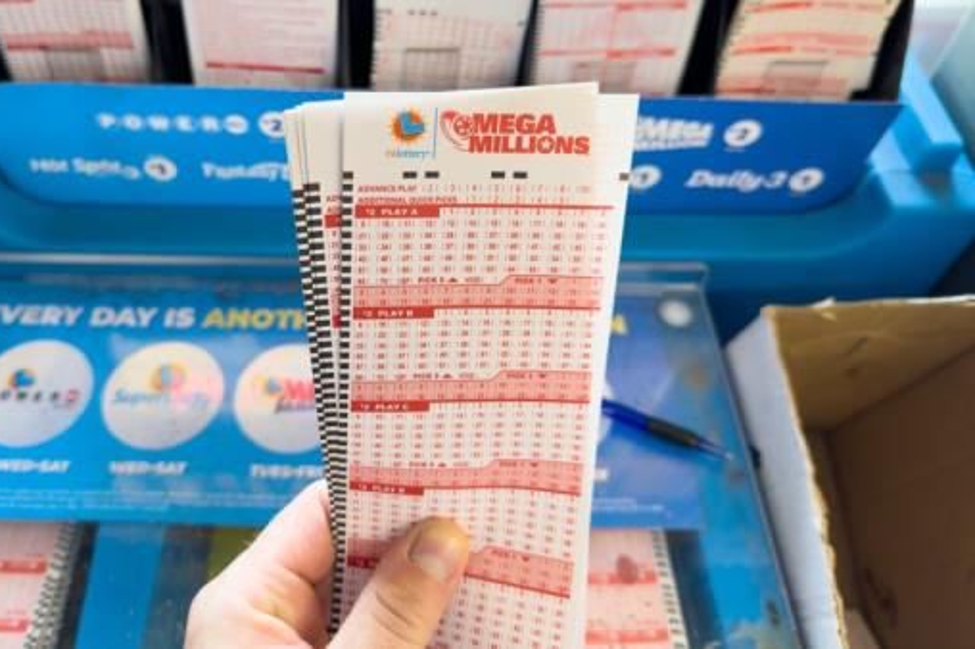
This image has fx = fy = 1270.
**Question:** How wide is the blue ballpoint pen where the fingers would close on it, in inches?
**Answer:** 0.5 in.

**Question:** depth of the blue ballpoint pen
[inches]
**Answer:** 33.9 in.

